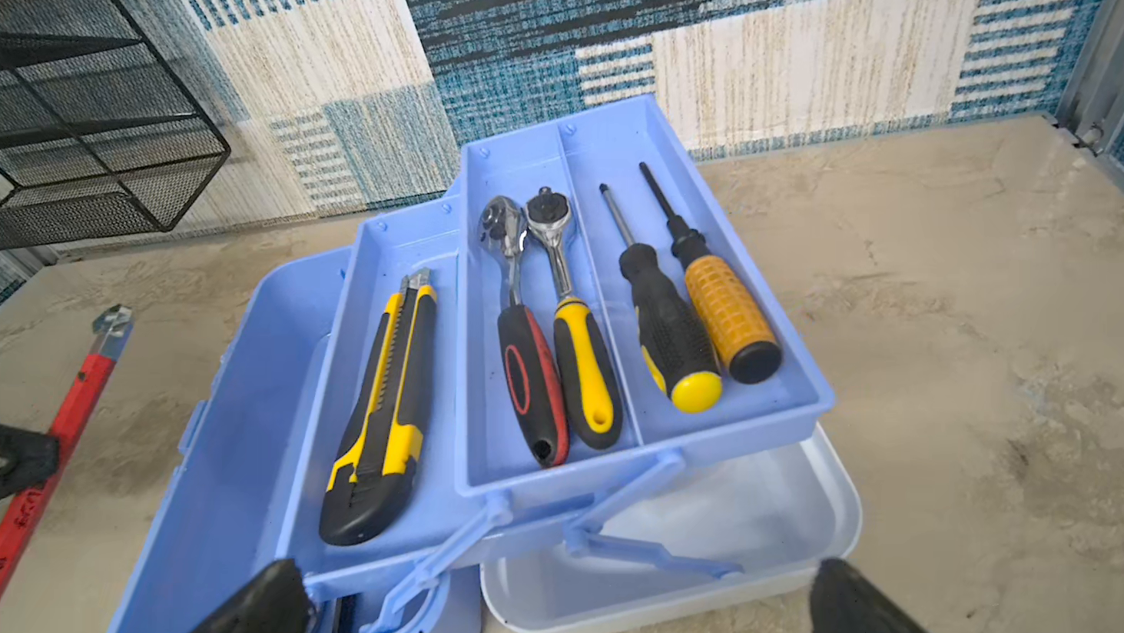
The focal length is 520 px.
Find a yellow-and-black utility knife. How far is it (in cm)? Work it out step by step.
Pixel: (379, 404)
Edges: (351, 545), (434, 290)
Size in the image = √((434 - 351)² + (545 - 290)²) = 268 px
Actual size ≈ 13.6 cm
Depth = focal length × actual size / size in the image = 520 × 13.6 / 268 = 26.4 cm
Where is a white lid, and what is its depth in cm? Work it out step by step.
Pixel: (626, 612)
Edges: (500, 622), (856, 491)
Size in the image = √((856 - 500)² + (622 - 491)²) = 379 px
Actual size ≈ 15.0 cm
Depth = focal length × actual size / size in the image = 520 × 15.0 / 379 = 20.6 cm
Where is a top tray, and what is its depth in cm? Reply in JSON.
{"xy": [644, 112], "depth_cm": 33.0}
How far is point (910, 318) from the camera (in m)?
0.325
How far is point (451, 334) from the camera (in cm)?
28.7
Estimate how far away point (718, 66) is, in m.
0.471
